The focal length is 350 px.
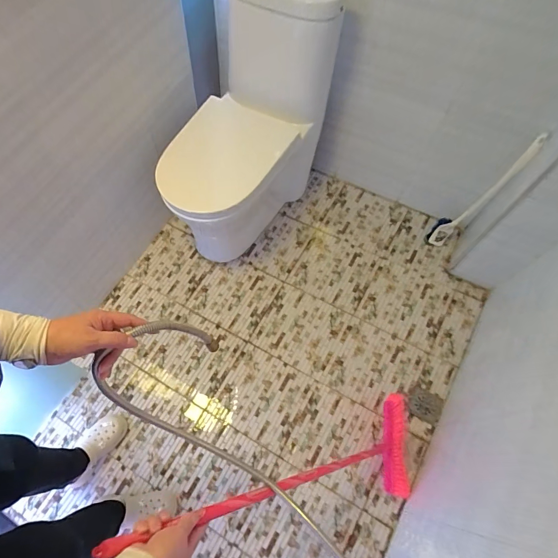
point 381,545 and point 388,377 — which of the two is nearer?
point 381,545

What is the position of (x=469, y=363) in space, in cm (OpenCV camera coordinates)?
(63.9, 30.3, 129.0)

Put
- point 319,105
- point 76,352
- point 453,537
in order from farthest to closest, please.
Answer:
point 319,105
point 453,537
point 76,352

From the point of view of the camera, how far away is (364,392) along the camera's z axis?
123.9 cm

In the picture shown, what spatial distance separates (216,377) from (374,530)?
0.68 metres

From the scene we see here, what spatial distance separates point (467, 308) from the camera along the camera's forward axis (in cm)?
142.2

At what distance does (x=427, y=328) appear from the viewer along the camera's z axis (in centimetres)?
137.5

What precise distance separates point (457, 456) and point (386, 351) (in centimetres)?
39.2

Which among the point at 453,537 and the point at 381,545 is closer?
the point at 453,537

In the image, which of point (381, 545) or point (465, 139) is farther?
point (465, 139)

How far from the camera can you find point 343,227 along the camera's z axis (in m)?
1.56

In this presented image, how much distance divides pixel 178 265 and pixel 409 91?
1.00 meters

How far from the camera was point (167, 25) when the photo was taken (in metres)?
1.13

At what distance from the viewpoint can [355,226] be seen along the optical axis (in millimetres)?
1573

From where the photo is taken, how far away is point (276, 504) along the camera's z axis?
104.8 cm

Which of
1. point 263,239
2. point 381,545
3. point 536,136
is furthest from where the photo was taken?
point 263,239

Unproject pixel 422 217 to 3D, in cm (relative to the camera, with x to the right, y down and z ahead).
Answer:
(56.9, -23.4, 158.2)

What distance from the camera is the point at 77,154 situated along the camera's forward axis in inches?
38.43

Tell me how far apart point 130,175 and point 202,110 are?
1.150 ft

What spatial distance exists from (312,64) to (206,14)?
40.3 centimetres

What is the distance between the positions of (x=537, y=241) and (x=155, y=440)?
1374mm

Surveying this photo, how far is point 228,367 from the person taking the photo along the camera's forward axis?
48.85 inches

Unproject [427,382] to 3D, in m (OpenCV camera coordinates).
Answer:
(0.497, 0.367, 1.264)
